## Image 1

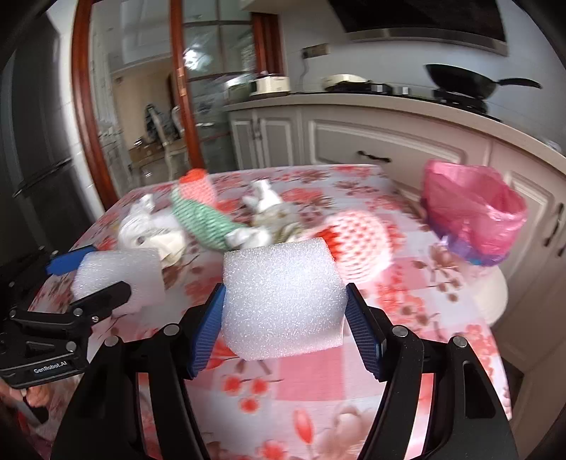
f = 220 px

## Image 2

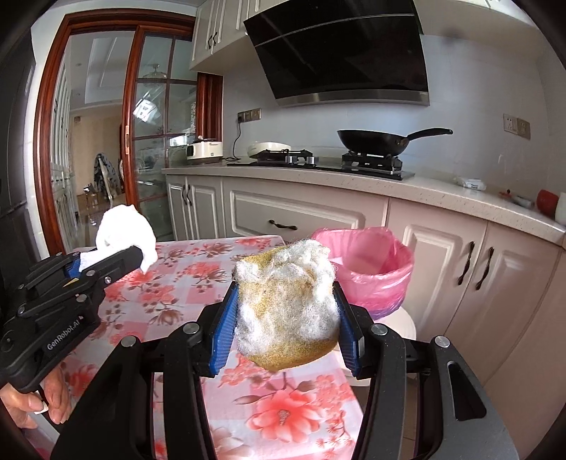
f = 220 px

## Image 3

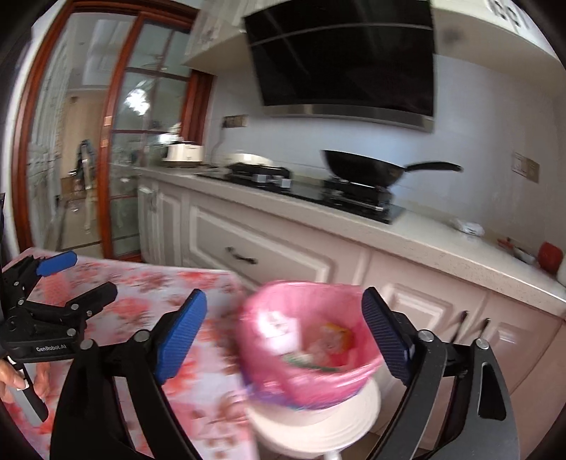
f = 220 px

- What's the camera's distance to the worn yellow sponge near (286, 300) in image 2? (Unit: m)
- About 0.100 m.
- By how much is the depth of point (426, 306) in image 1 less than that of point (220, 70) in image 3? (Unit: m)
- 1.158 m.
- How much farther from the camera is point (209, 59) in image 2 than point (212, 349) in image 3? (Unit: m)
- 0.834 m.
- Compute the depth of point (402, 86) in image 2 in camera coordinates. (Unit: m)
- About 0.721 m.
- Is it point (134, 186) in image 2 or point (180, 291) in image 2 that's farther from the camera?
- Point (134, 186) in image 2.
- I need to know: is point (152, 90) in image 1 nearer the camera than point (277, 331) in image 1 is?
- No.
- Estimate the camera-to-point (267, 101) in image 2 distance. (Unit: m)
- About 1.354 m.
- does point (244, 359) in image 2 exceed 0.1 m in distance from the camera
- Yes.
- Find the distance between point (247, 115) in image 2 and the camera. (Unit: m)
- About 1.501 m.
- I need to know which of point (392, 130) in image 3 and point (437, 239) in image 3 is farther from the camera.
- Point (392, 130) in image 3.
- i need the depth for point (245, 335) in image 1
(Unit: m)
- About 0.106 m.
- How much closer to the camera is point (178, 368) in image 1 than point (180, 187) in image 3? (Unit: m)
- 0.797 m.
